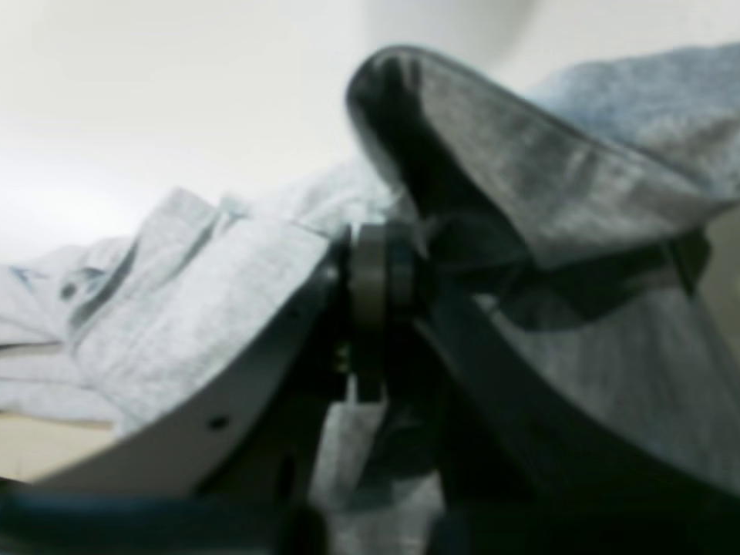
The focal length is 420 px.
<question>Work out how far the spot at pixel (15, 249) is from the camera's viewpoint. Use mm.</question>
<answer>333 mm from the camera.</answer>
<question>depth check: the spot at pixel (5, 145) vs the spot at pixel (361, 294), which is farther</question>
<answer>That's the spot at pixel (5, 145).</answer>
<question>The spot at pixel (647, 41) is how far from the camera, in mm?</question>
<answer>I'd estimate 138 mm.</answer>
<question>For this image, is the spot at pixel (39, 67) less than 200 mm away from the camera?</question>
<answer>Nope.</answer>
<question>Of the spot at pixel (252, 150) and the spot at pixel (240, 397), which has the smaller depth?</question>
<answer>The spot at pixel (240, 397).</answer>
